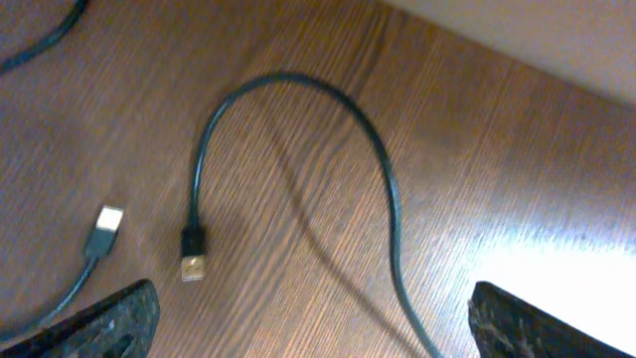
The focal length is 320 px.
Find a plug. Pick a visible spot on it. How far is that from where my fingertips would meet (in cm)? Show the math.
Where the fingertips would meet: at (314, 296), depth: about 9.5 cm
Plug: at (193, 235), depth: about 21.2 cm
Ahead = object depth - fingertip depth = 21.2 - 9.5 = 11.7 cm
Right of the fingertips: about -8.0 cm
Down from the fingertips: about 0.3 cm
Straight-line distance = sqrt(ahead^2 + right^2 + down^2) = sqrt(11.7^2 + (-8.0)^2 + 0.3^2) = 14.2 cm
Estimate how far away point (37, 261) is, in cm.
21.2
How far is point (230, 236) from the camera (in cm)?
21.3
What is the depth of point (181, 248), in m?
0.212
